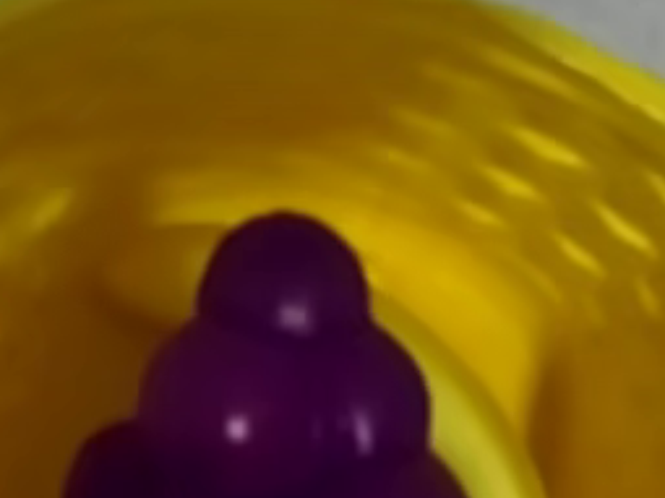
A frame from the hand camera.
Q1. Where along the depth axis is the spot at (x=426, y=95), counting from the camera?
(1) 0.311 m (2) 0.218 m
A1. 2

Q2. Distance of the spot at (x=384, y=178) from the lens?
(1) 0.092 m (2) 0.150 m (3) 0.056 m (4) 0.244 m
A2. 4

Q3. Depth to the spot at (x=149, y=262), please.
(1) 0.252 m (2) 0.422 m
A3. 1

Q4. I'd like the distance from the camera to the spot at (x=533, y=217).
(1) 0.487 m (2) 0.053 m (3) 0.111 m (4) 0.233 m
A4. 4

Q5. The spot at (x=564, y=389) — depth?
(1) 0.240 m (2) 0.512 m
A5. 1

